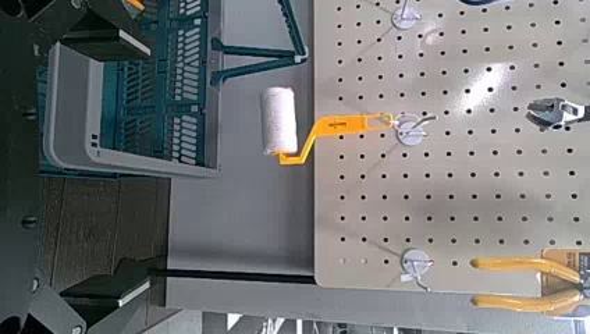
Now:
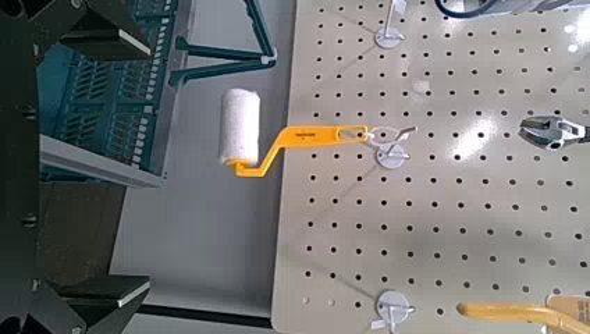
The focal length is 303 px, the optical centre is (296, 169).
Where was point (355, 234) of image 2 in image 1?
[381, 204]
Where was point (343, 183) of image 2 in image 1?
[368, 160]
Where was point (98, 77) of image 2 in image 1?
[144, 81]
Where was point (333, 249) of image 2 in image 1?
[363, 218]
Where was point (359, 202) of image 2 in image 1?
[384, 176]
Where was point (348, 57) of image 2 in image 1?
[367, 40]
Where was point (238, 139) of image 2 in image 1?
[280, 134]
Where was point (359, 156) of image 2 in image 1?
[382, 135]
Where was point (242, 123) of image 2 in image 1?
[282, 118]
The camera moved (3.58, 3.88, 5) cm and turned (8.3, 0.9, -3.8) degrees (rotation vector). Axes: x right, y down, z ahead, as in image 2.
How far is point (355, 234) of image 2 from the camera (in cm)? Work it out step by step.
In image 1: (381, 204)
Lens distortion: small
Without the rotation = (381, 204) rotated by (-8.3, -0.9, 3.8) degrees = (374, 255)
Shift in y = 255 - 234 = 21 px
Pixels from centre = 255 - 169 = 86 px
Depth = (focal length * move down - pixels from centre * move ahead) / shift = (303 * 3.88 - 86 * 5) / 21 = (1175.64 - 430) / 21 = 745.64 / 21 = 35.5 cm
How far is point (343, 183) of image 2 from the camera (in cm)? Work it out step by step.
In image 1: (368, 160)
Lens distortion: small
Without the rotation = (368, 160) rotated by (-8.3, -0.9, 3.8) degrees = (362, 209)
Shift in y = 209 - 183 = 26 px
Pixels from centre = 209 - 169 = 40 px
Depth = (focal length * move down - pixels from centre * move ahead) / shift = (303 * 3.88 - 40 * 5) / 26 = (1175.64 - 200) / 26 = 975.64 / 26 = 37.5 cm
